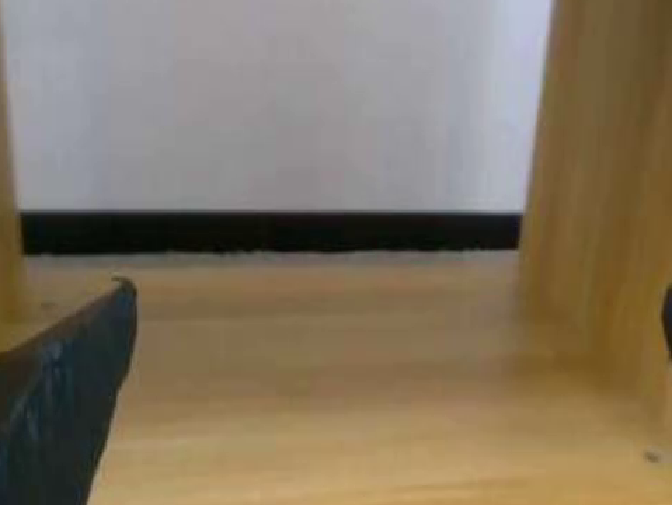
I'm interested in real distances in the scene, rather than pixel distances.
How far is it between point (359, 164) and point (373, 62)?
118 millimetres

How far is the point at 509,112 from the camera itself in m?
1.08

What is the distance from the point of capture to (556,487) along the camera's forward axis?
50.6 centimetres

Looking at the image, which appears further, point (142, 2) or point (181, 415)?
point (142, 2)

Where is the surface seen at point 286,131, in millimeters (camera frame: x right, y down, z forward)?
(-72, -134, 1029)

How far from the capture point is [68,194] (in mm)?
1000

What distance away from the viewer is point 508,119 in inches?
42.70

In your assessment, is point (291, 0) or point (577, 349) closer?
point (577, 349)

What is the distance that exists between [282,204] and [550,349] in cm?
50.0

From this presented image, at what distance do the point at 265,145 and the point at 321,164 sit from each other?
0.09m

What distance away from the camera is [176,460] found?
499mm

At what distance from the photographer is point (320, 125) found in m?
1.03

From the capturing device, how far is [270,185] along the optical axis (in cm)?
104.7

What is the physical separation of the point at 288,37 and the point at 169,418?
0.56 m

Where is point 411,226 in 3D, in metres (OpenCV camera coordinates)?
(0.122, -0.030, 1.094)

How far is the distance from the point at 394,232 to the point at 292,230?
0.16 m

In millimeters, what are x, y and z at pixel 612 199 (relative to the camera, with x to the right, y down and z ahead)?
(268, -38, 658)

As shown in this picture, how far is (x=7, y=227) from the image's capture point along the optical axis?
24.51 inches

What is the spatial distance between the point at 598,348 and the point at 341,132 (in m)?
0.49

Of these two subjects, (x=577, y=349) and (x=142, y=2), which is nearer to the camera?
(x=577, y=349)

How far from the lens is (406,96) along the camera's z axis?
1045 mm
